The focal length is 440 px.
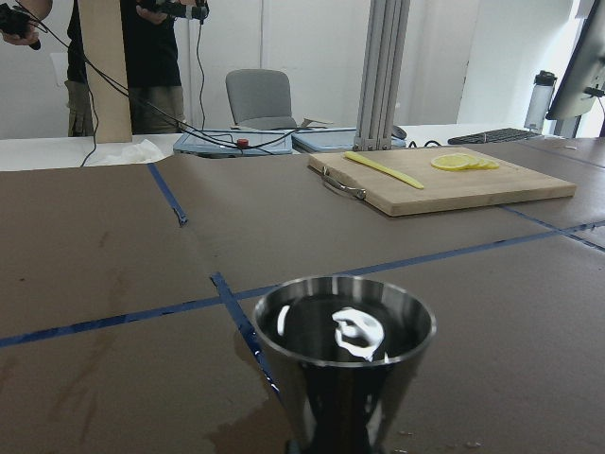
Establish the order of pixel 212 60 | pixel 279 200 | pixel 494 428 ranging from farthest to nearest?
pixel 212 60 > pixel 279 200 > pixel 494 428

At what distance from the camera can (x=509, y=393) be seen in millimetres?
268

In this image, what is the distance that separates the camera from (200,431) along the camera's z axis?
9.01 inches

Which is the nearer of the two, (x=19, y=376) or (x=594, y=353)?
(x=19, y=376)

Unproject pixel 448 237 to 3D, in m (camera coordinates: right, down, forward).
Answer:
(0.159, 0.009, 0.482)

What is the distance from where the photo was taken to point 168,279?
365 millimetres

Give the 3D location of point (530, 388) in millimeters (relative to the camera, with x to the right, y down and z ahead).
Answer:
(142, 99, 273)

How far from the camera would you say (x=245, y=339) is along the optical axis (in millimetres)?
301

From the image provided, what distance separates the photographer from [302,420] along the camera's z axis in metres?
0.180

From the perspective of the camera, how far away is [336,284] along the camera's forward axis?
8.86 inches

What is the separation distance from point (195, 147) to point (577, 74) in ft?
3.266

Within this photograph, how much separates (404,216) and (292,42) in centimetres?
238.9

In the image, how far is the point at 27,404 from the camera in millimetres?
237

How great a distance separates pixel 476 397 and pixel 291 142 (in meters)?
1.003

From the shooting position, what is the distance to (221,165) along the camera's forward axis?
684 mm

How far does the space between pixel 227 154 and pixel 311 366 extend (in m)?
0.961

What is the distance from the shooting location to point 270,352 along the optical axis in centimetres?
17.4

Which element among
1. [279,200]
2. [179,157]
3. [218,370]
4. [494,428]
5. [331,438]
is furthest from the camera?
[179,157]

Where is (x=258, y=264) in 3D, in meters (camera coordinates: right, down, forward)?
(-0.040, 0.032, 0.399)

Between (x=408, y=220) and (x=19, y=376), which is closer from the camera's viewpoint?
(x=19, y=376)

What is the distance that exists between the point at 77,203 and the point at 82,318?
0.786 ft

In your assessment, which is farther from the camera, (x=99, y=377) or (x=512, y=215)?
(x=512, y=215)

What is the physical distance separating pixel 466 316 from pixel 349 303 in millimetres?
162
